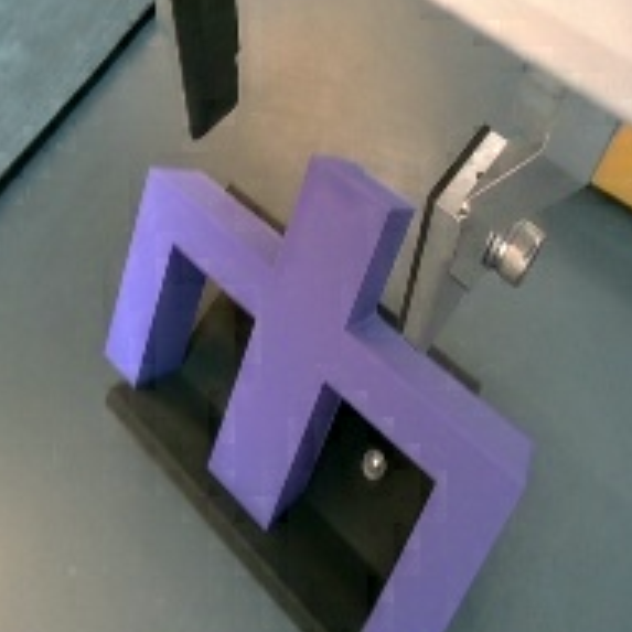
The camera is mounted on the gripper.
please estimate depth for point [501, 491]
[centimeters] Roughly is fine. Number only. 15
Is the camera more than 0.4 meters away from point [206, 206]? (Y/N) N.
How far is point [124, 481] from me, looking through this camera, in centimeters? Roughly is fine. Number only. 23
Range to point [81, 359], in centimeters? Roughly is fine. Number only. 25
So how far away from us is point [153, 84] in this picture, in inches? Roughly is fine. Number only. 12
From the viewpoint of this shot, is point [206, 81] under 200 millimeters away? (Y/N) Y.
